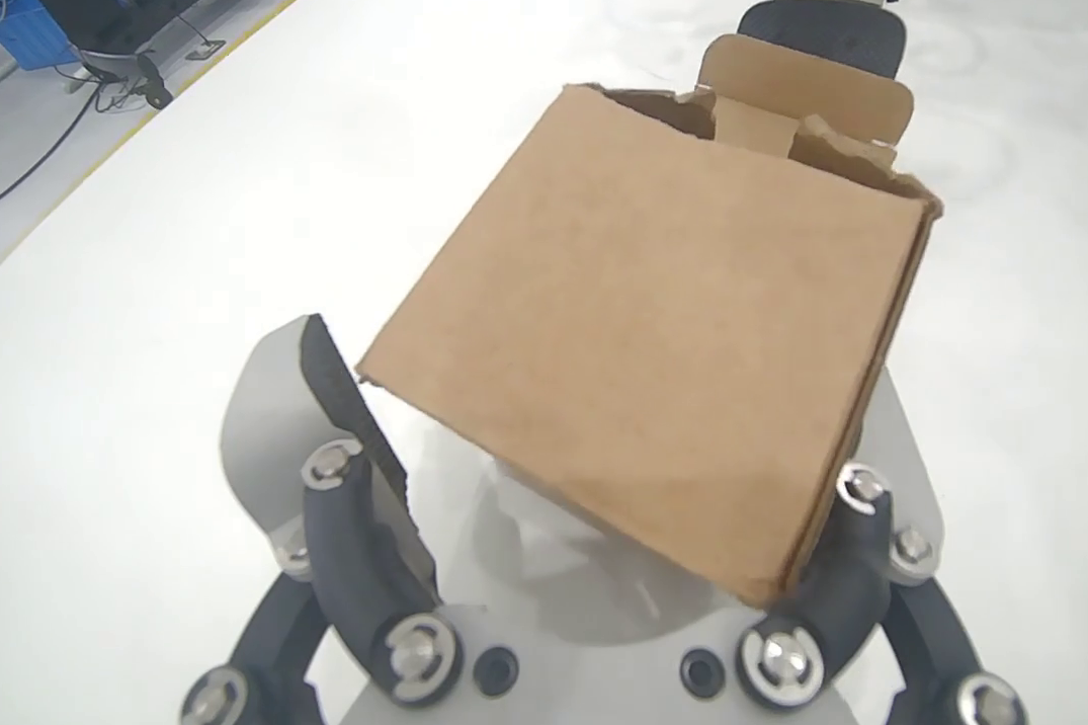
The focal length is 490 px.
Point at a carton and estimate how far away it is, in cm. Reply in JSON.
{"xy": [652, 336], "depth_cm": 9.0}
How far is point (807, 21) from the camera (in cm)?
16.6
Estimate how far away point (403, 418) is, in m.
0.168
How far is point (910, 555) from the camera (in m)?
0.076
